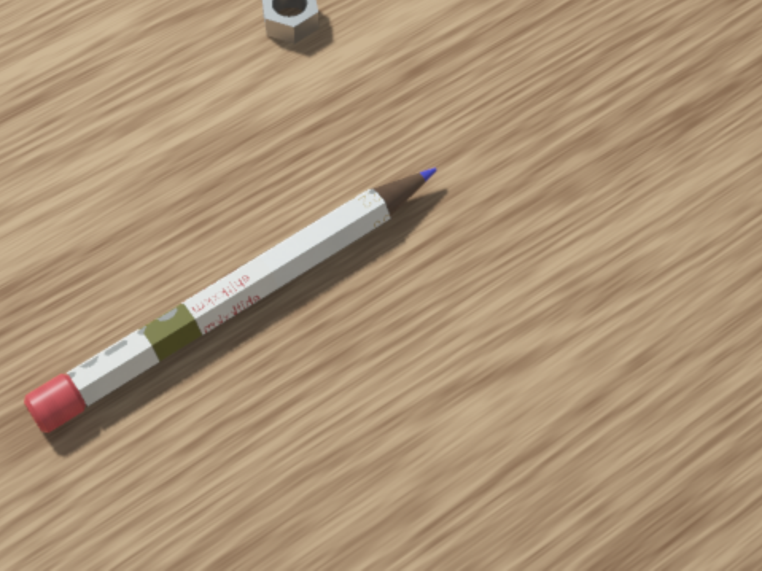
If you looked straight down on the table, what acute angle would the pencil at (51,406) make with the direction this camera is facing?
approximately 52°
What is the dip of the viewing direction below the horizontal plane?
approximately 62°
